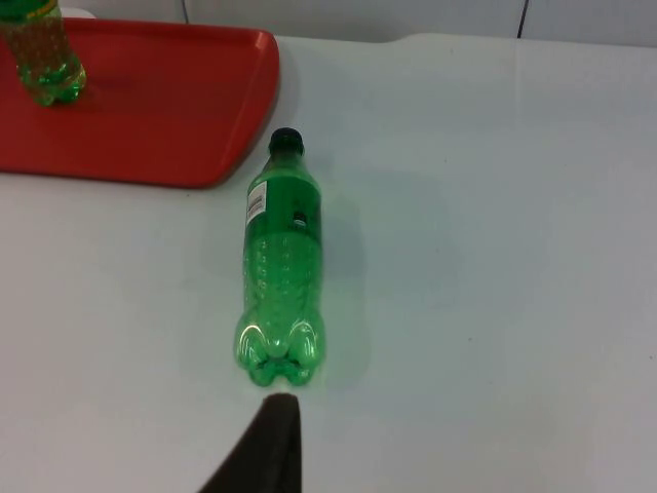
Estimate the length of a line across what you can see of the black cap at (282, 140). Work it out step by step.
Physical size ≈ 2.8 cm
Opposite edges: (270, 140), (302, 141)
Size in pixels = √((302 - 270)² + (141 - 140)²) = 32 px
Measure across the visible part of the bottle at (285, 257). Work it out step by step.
Physical size ≈ 5.7 cm
Opposite edges: (243, 257), (321, 257)
Size in pixels = 321 - 243 = 78 px
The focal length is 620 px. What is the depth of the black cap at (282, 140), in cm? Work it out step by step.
Depth = focal length × physical size / size in pixels = 620 × 2.8 / 32 = 54.2 cm
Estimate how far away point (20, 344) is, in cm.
46.6
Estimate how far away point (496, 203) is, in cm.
55.1
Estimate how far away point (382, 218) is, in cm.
54.3
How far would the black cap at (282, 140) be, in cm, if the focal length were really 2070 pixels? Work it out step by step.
Depth = focal length × physical size / size in pixels = 2070 × 2.8 / 32 = 181.1 cm
